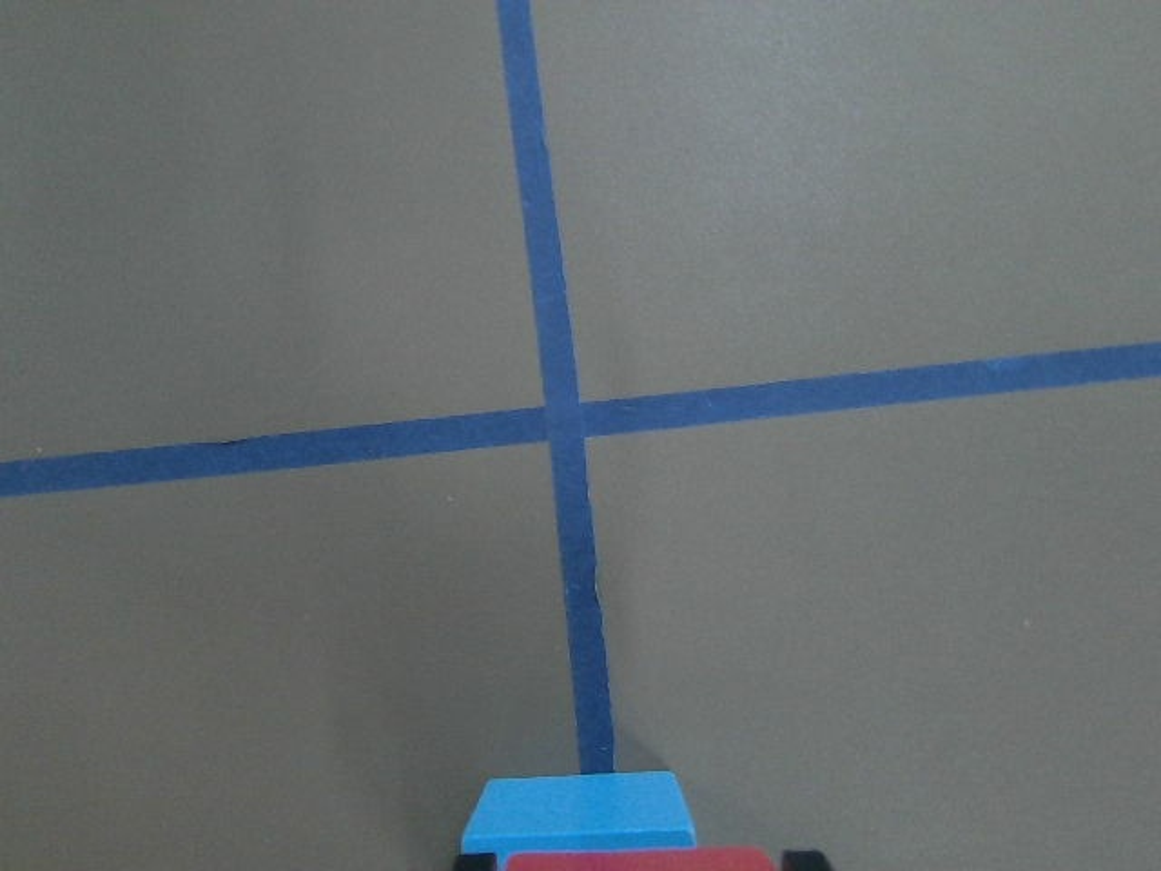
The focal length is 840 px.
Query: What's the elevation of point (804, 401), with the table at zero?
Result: About 0.0in.
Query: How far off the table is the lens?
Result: About 9.2in.
